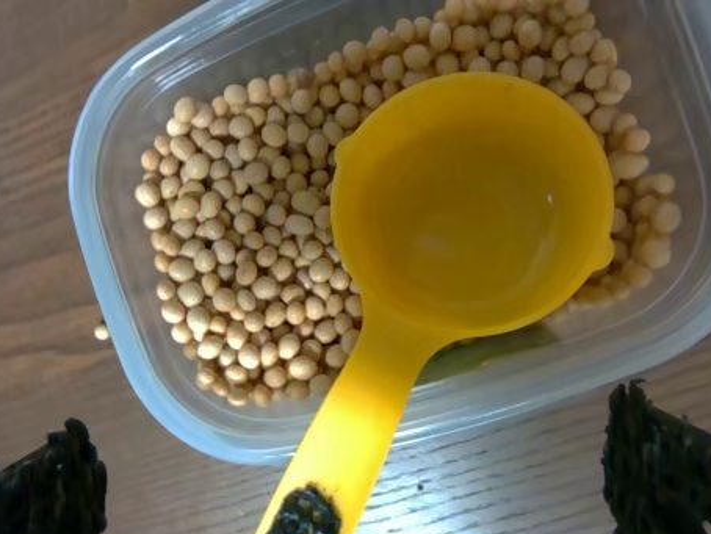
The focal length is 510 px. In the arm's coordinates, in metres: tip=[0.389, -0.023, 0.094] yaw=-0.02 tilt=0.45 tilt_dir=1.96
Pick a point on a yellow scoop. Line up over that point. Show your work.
Yellow scoop: pixel (467, 205)
Where the gripper would land: (356, 426)
Offset right in the image: about 0.026 m
Offset up in the image: about 0.055 m
Image right, in the arm's axes = (cos(yaw), sin(yaw)) = (cos(-0.02), sin(-0.02)) = (1.000, -0.020)
Image up, in the arm's axes = (-sin(yaw), cos(yaw)) = (0.020, 1.000)
Move = offset right * image right + offset up * image up = 0.026 * (1.000, -0.020) + 0.055 * (0.020, 1.000) = (0.027, 0.054) m
Goal = tip + move = (0.389, -0.023) + (0.027, 0.054) = (0.416, 0.031) m
Distance to move = sqrt(0.027^2 + 0.054^2) = 0.060 m
Lined up to begin with (within 0.02 m)? 0.060 >= 0.02, so no
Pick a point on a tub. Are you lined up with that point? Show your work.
Tub: pixel (108, 143)
Where the gripper would land: (356, 426)
Offset right in the image: about -0.070 m
Offset up in the image: about 0.072 m
Image right, in the arm's axes = (cos(yaw), sin(yaw)) = (cos(-0.02), sin(-0.02)) = (1.000, -0.020)
Image up, in the arm's axes = (-sin(yaw), cos(yaw)) = (0.020, 1.000)
Move = offset right * image right + offset up * image up = -0.070 * (1.000, -0.020) + 0.072 * (0.020, 1.000) = (-0.069, 0.073) m
Goal = tip + move = (0.389, -0.023) + (-0.069, 0.073) = (0.320, 0.050) m
Distance to move = sqrt((-0.069)^2 + 0.073^2) = 0.100 m
Lined up (within 0.02 m)? 0.100 >= 0.02, so no
